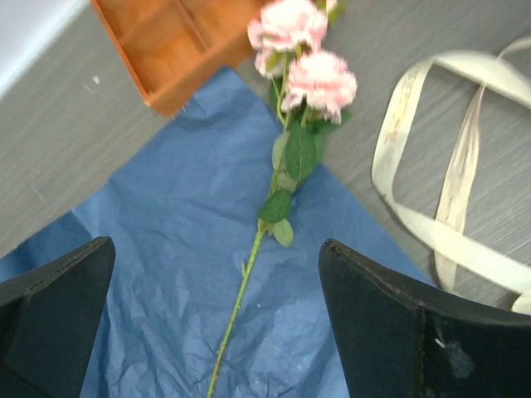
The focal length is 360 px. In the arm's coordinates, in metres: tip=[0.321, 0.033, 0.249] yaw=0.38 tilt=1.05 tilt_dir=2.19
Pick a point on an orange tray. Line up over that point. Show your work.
Orange tray: pixel (179, 37)
Going straight down, the gripper lands at: (304, 248)
Offset right in the picture ≈ -0.136 m
Offset up in the picture ≈ 0.250 m
Picture right, in the arm's axes = (cos(yaw), sin(yaw)) = (cos(0.38), sin(0.38)) = (0.929, 0.371)
Picture up, in the arm's axes = (-sin(yaw), cos(yaw)) = (-0.371, 0.929)
Move = offset right · picture right + offset up · picture up = -0.136 · (0.929, 0.371) + 0.250 · (-0.371, 0.929) = (-0.219, 0.182) m
Goal = tip + move = (0.321, 0.033) + (-0.219, 0.182) = (0.102, 0.215) m
Length of the move = √((-0.219)² + 0.182²) = 0.285 m
Lined up before moving (within 0.02 m)? 0.285 ≥ 0.02, so no
